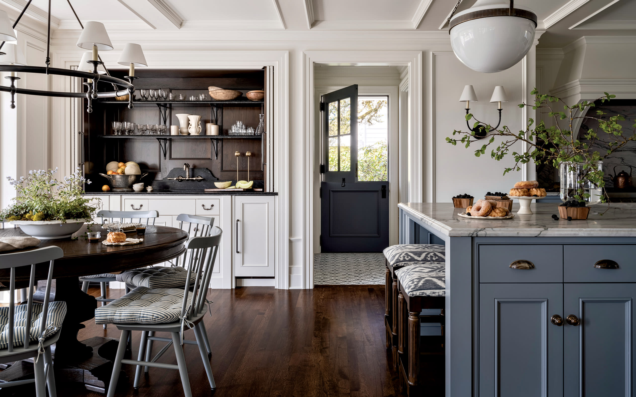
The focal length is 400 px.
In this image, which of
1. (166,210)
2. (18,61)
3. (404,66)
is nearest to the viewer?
(18,61)

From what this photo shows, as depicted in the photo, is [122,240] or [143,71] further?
[143,71]

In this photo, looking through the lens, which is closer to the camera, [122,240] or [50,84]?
[122,240]

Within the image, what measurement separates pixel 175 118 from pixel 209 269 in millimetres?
3167

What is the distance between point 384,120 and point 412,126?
5.93ft

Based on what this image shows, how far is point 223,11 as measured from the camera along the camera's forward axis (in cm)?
371

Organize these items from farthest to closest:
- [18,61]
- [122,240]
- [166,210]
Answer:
[166,210], [18,61], [122,240]

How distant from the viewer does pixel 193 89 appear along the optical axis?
4617mm

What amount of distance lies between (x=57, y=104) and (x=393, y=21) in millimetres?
3460

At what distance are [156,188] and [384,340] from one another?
10.4 ft

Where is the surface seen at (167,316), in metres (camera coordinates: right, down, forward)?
(-0.67, 0.53, 1.80)

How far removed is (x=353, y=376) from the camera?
2.24 metres

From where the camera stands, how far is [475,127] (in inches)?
106

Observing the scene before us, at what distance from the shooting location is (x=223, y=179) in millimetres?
4652

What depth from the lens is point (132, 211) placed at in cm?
350

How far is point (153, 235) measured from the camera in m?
2.39

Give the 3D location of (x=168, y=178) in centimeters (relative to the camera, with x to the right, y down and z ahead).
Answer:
(-172, -24, 462)

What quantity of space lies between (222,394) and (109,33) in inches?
145

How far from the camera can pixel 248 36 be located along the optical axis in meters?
4.04

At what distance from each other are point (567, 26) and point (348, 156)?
2.68 metres

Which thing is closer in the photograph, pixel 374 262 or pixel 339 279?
pixel 339 279

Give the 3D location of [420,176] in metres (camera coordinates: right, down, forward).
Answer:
(1.03, -0.22, 4.04)

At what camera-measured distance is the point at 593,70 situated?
4.20 meters
